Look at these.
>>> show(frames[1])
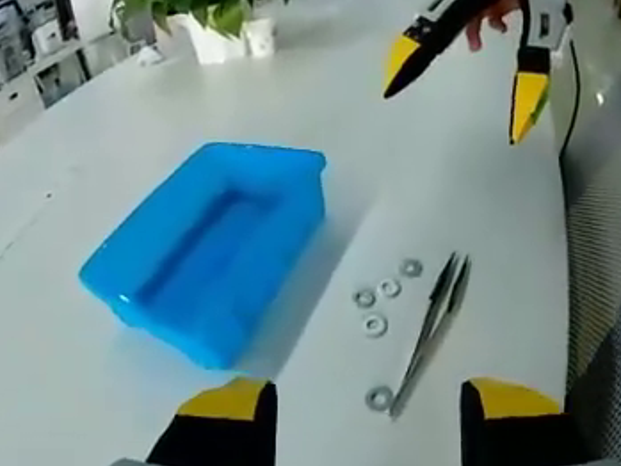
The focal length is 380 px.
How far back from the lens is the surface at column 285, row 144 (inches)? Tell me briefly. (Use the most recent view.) 15.5 inches or so.
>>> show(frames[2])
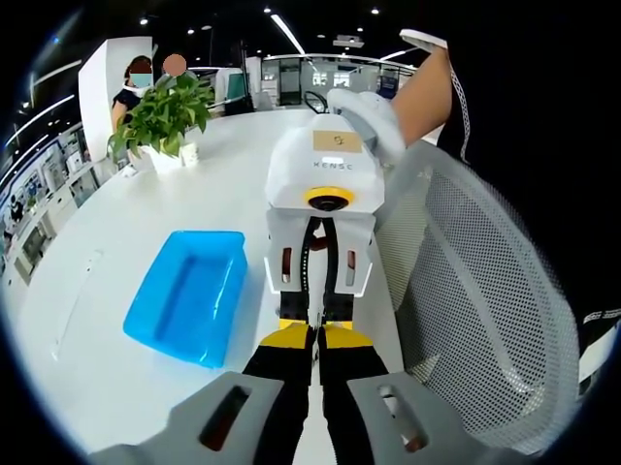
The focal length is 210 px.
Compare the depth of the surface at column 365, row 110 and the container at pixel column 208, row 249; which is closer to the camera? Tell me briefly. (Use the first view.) The container at pixel column 208, row 249.
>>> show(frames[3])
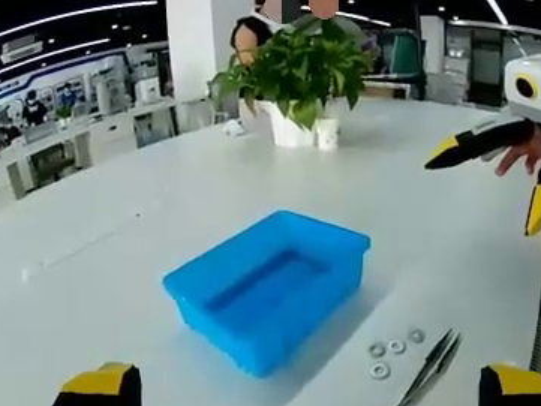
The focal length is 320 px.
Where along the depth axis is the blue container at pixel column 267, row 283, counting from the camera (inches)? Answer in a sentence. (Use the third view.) I'd estimate 12.8 inches.
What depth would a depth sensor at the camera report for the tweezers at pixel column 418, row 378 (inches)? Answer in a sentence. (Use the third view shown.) It's roughly 7.6 inches from the lens.
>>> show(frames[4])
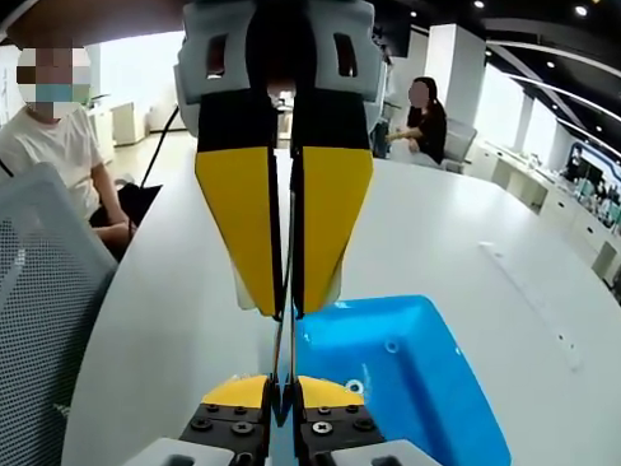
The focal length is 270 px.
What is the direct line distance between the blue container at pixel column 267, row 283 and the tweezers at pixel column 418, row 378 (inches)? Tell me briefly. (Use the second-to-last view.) Around 7.1 inches, point to point.
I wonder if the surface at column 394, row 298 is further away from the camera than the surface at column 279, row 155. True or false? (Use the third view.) false
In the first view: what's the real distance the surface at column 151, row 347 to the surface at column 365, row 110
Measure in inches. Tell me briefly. Somewhere around 13.4 inches.
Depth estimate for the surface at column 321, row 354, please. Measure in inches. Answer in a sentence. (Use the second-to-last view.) Its depth is about 9.3 inches.
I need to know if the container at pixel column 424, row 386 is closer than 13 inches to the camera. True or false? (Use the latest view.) true
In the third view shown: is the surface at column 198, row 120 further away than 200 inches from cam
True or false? false
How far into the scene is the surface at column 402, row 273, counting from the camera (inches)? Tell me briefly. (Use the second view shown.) Roughly 11.3 inches from the viewpoint.
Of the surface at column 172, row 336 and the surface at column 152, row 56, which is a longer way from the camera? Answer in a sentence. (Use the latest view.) The surface at column 152, row 56 is farther.
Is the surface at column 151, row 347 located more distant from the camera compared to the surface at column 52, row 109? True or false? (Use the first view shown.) false
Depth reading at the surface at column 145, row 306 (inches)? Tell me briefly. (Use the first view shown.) Roughly 10.1 inches from the viewpoint.
